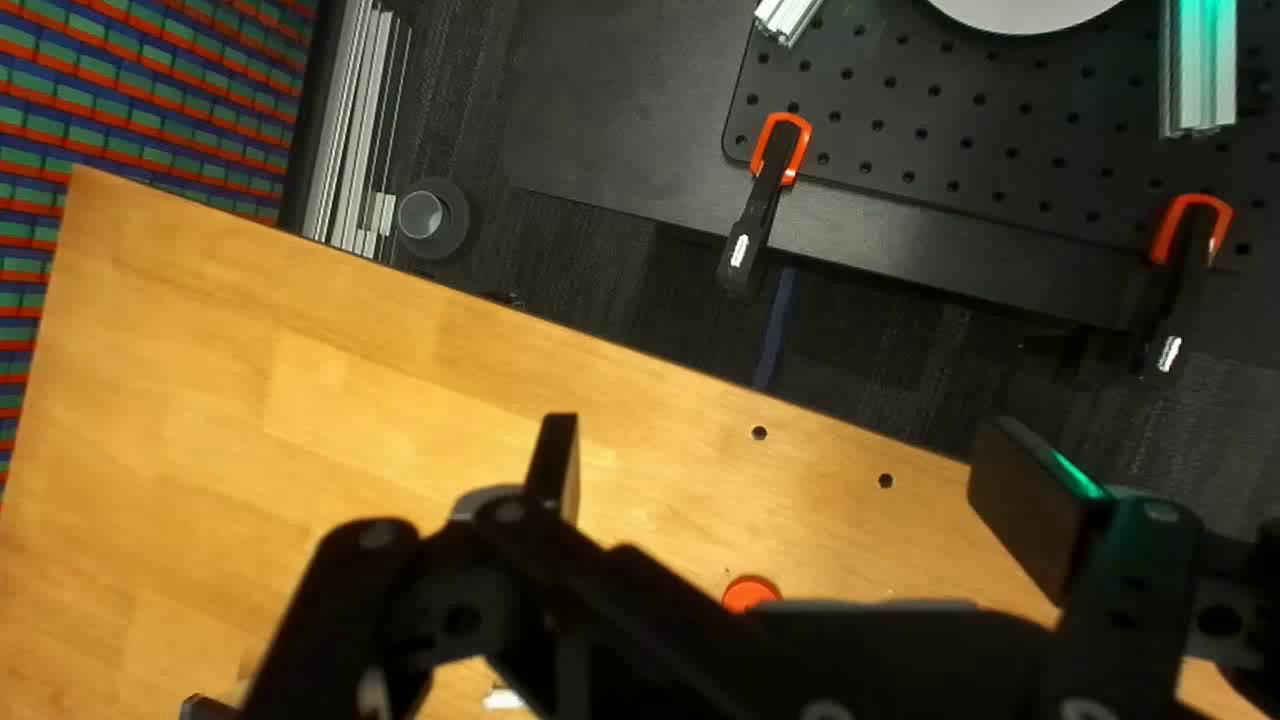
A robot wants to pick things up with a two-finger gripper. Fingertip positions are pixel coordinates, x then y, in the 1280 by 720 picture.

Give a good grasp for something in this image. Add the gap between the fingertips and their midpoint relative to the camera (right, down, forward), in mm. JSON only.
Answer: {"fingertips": [[1122, 275], [1213, 292]], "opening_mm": 46, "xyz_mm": [291, -45, 408]}

